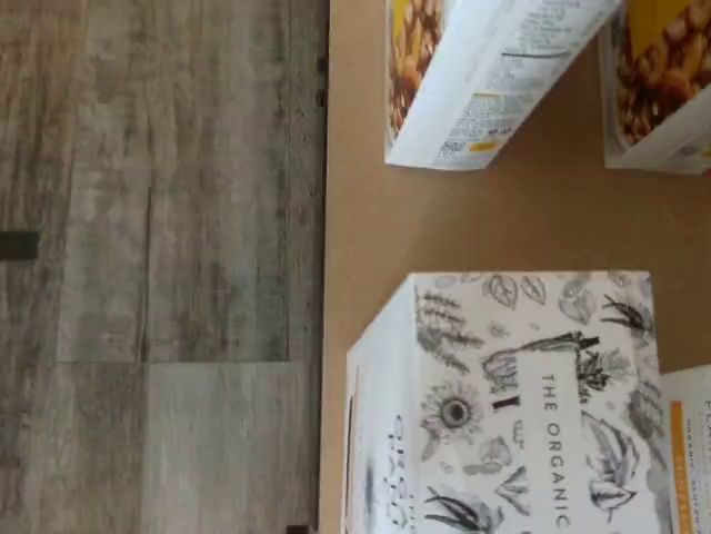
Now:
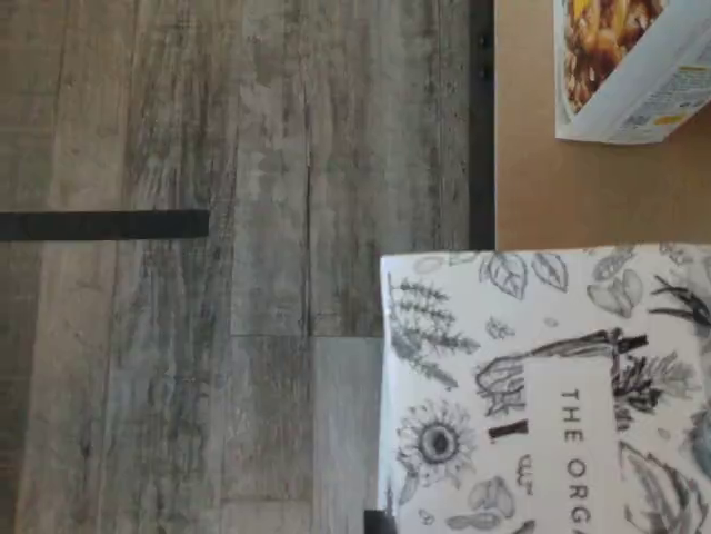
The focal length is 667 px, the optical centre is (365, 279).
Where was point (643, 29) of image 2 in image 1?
[431, 53]
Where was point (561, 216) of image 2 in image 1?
[389, 239]
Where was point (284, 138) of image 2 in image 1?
[125, 158]
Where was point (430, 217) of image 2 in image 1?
[276, 241]
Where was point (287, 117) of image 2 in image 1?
[128, 137]
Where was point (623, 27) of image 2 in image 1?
[418, 52]
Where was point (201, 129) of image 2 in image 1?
[35, 147]
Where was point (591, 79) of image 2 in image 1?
[402, 104]
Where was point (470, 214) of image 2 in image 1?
[316, 238]
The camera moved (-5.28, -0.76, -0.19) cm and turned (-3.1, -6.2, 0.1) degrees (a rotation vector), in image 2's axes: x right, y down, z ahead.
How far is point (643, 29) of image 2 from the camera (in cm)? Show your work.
Same point in image 1: (431, 53)
Lens distortion: small
Without the rotation = (431, 53) rotated by (3.1, 6.2, -0.1) degrees = (507, 8)
Shift in x = 507 − 643 = -136 px
Pixels from centre = 507 − 365 = 142 px
Depth = (focal length × move right − pixels from centre × move ahead) / shift = (667 × (-5.28) − 142 × (-0.19)) / (-136) = (-3521.76 − (-26.98)) / (-136) = -3494.78 / (-136) = 25.7 cm
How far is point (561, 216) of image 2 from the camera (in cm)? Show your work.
Same point in image 1: (389, 239)
Lens distortion: small
Without the rotation = (389, 239) rotated by (3.1, 6.2, -0.1) degrees = (462, 202)
Shift in x = 462 − 561 = -99 px
Pixels from centre = 462 − 365 = 97 px
Depth = (focal length × move right − pixels from centre × move ahead) / shift = (667 × (-5.28) − 97 × (-0.19)) / (-99) = (-3521.76 − (-18.43)) / (-99) = -3503.33 / (-99) = 35.4 cm
